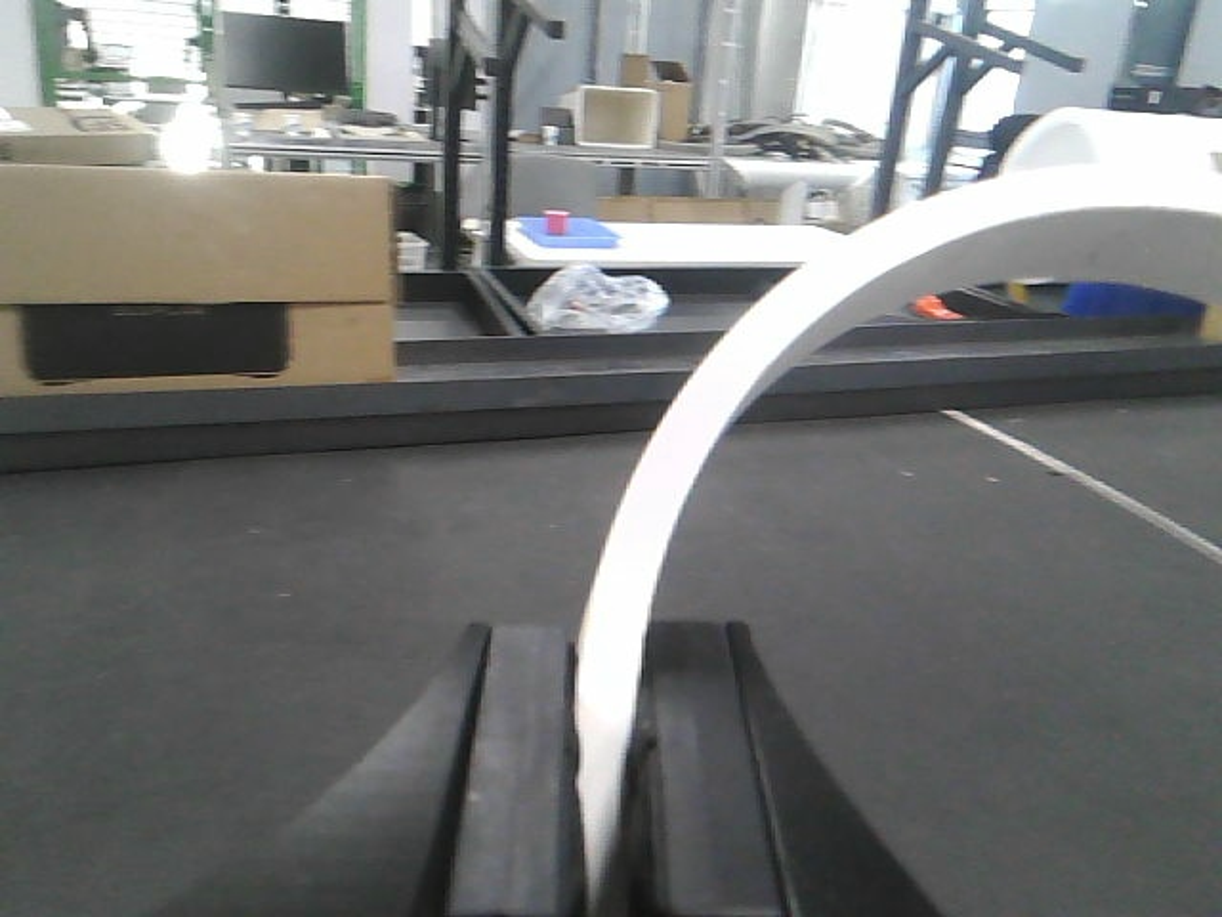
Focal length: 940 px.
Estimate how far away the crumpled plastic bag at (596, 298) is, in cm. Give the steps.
Real size ≈ 27.7 cm
Edges: (531, 298), (669, 298)
Apparent size = 669 - 531 = 138 px
Distance = focal length × real size / apparent size = 940 × 27.7 / 138 = 188.7 cm
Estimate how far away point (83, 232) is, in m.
0.88
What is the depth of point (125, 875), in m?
0.50
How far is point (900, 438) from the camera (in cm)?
117.1
